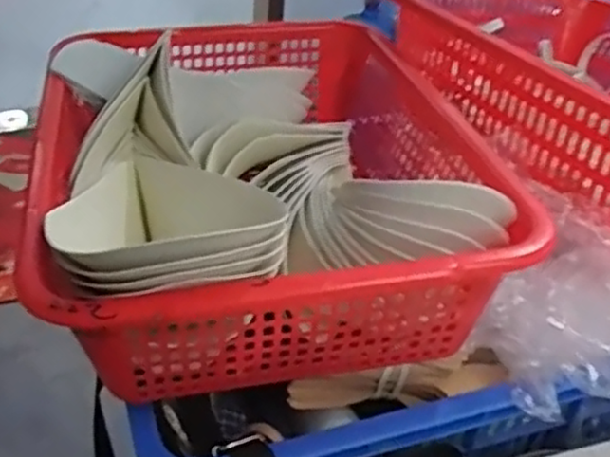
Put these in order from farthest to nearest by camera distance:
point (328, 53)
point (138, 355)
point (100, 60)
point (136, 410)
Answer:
point (328, 53) > point (100, 60) > point (136, 410) > point (138, 355)

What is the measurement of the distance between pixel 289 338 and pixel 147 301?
0.103 meters

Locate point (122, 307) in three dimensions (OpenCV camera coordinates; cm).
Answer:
(-9.6, 4.1, 35.8)

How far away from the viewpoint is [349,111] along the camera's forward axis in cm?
72.0

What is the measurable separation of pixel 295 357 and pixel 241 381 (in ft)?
0.143

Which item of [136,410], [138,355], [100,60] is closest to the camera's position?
[138,355]

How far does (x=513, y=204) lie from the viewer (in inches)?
17.61

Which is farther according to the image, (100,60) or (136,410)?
(100,60)

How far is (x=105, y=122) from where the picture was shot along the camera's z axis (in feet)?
1.684

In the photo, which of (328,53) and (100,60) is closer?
(100,60)

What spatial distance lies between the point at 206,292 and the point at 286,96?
340 millimetres

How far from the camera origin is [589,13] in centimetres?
83.7

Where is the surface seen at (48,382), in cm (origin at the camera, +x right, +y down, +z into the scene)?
(-57.4, 34.3, 152.3)

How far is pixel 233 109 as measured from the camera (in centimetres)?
64.4

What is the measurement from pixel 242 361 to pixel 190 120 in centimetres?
24.8

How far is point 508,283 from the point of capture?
0.508 m

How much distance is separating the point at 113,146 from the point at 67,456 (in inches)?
36.84

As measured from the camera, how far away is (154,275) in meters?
0.357

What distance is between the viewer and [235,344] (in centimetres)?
42.4

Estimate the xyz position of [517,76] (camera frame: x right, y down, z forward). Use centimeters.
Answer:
(20.2, -14.7, 68.0)

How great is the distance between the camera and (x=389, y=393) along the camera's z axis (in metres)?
0.545

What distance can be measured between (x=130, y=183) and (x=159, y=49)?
11.5cm
